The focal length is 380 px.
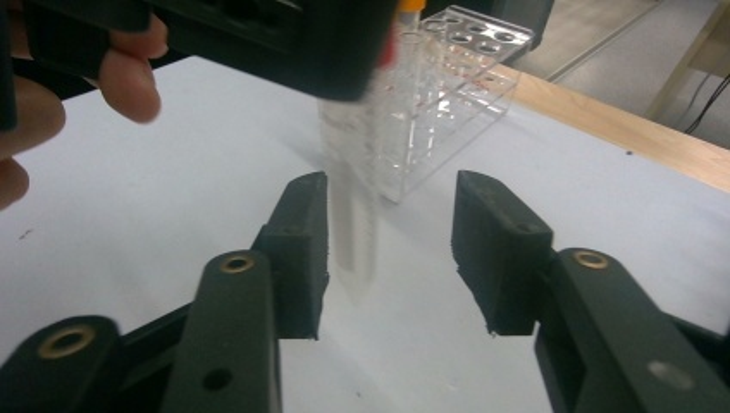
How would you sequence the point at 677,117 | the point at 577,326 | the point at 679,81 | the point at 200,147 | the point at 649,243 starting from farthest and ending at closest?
the point at 677,117 > the point at 679,81 > the point at 200,147 > the point at 649,243 > the point at 577,326

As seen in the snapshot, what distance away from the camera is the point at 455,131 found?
0.976 ft

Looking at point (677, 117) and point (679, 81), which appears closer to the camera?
point (679, 81)

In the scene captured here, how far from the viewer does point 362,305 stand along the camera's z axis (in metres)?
0.21

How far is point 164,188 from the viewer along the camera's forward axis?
0.879 feet

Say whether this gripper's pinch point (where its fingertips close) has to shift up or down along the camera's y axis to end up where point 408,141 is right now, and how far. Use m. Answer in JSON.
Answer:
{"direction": "up", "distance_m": 0.045}

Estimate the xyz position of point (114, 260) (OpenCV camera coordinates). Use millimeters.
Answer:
(-152, 33, 226)

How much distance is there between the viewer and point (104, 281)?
216 millimetres

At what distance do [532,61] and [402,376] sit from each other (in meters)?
2.06

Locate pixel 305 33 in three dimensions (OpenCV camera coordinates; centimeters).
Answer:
(-1.1, -3.1, 6.7)

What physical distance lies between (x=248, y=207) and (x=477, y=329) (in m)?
0.17

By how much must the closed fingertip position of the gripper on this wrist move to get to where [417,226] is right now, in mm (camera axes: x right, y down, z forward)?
(26, 7, 135)

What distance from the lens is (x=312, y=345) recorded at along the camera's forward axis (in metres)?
0.19

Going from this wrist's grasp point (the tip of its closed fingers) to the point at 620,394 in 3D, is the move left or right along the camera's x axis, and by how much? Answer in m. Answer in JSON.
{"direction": "right", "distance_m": 0.025}

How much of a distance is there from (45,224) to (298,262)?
0.848ft

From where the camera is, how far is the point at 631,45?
2025 mm

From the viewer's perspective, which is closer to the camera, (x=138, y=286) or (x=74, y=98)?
(x=138, y=286)

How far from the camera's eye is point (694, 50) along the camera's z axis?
44.36 inches

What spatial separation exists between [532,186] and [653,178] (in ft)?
0.32

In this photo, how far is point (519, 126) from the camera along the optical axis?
1.064 ft

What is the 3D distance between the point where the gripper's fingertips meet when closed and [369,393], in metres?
0.11

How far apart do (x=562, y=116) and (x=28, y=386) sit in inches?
16.49

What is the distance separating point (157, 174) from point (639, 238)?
33.9 centimetres

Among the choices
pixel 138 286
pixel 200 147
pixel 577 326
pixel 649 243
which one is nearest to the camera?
pixel 577 326

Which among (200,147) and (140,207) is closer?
(140,207)

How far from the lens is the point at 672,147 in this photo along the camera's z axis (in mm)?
341

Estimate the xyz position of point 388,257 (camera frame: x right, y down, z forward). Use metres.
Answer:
(0.015, 0.032, 0.231)
